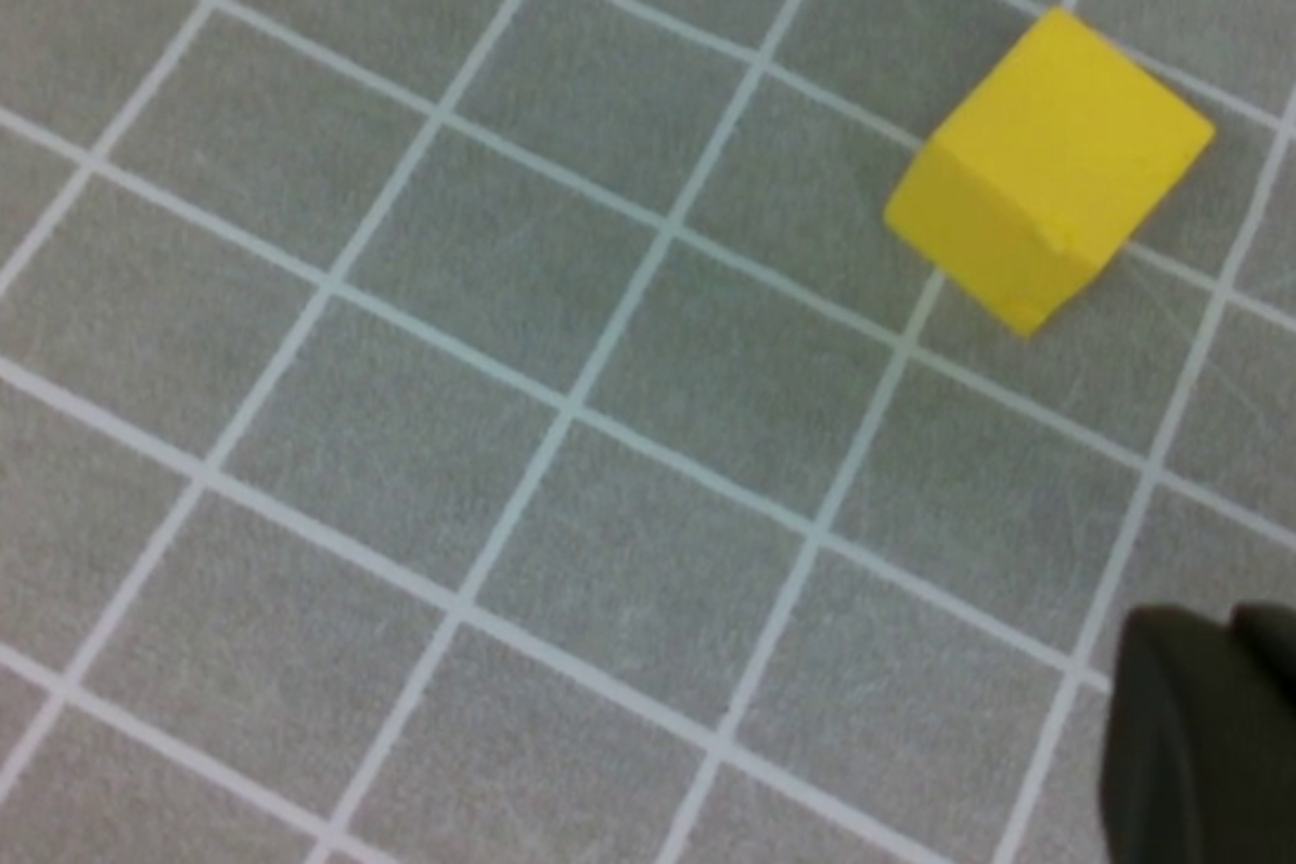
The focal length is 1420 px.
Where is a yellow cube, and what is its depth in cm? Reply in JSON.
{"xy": [1046, 169], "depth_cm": 23.5}
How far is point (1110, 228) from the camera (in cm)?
23.2
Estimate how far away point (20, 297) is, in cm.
24.8
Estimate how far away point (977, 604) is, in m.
0.24
